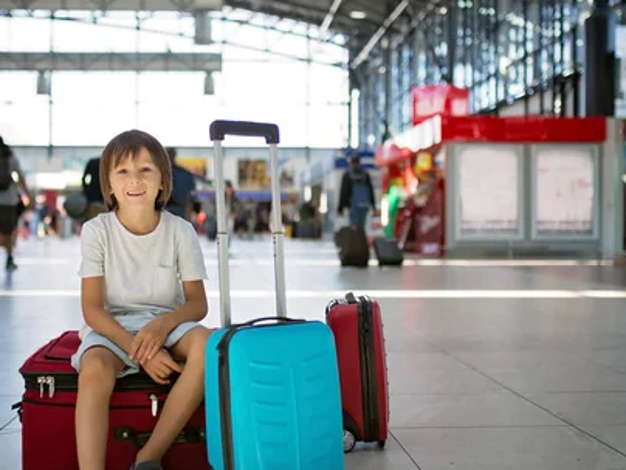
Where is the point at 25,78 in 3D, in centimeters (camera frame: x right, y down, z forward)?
(-1280, -697, 4196)

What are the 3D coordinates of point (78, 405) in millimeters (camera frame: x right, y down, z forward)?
(-657, 477, 2613)

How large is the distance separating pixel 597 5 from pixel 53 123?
29.2 metres

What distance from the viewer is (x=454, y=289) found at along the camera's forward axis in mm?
10697

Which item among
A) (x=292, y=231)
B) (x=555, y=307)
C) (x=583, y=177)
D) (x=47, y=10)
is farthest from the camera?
(x=292, y=231)

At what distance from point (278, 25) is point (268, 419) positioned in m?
42.9

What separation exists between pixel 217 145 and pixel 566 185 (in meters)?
17.9

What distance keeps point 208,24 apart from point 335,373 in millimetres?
20997

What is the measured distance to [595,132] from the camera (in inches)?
764

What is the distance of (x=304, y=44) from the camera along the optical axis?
44935 mm

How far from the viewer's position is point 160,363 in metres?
2.68

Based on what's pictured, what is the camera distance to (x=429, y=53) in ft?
117

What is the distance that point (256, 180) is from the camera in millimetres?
46522

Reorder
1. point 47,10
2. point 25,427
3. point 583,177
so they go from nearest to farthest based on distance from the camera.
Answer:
1. point 25,427
2. point 583,177
3. point 47,10

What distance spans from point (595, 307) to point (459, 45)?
2480 centimetres

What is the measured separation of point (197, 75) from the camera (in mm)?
42638

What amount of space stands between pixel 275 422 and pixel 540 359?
3.31 metres

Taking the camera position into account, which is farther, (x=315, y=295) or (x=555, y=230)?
(x=555, y=230)

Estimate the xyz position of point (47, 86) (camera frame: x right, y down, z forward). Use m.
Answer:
(-8.04, -4.50, 28.52)

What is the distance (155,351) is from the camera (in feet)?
8.80

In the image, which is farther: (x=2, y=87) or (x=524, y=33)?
(x=2, y=87)

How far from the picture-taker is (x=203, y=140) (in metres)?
43.8
